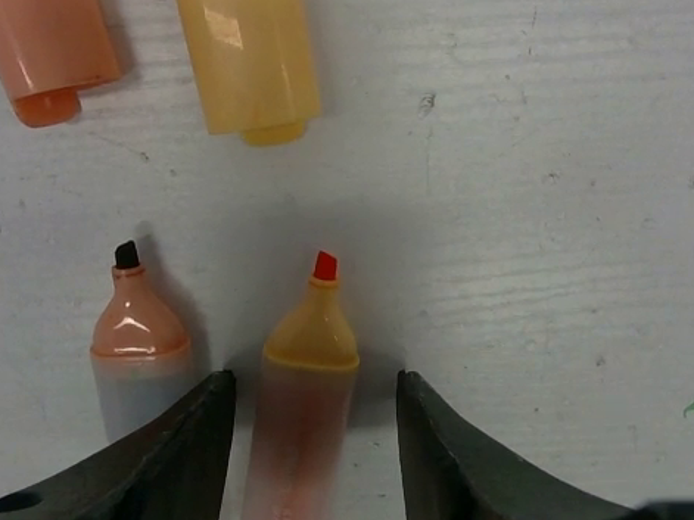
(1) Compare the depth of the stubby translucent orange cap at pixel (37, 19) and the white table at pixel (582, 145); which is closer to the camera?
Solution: the stubby translucent orange cap
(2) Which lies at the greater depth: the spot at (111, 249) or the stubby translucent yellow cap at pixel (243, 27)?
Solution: the spot at (111, 249)
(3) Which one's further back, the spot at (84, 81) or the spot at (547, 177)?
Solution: the spot at (547, 177)
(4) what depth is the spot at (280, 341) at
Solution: 0.136m
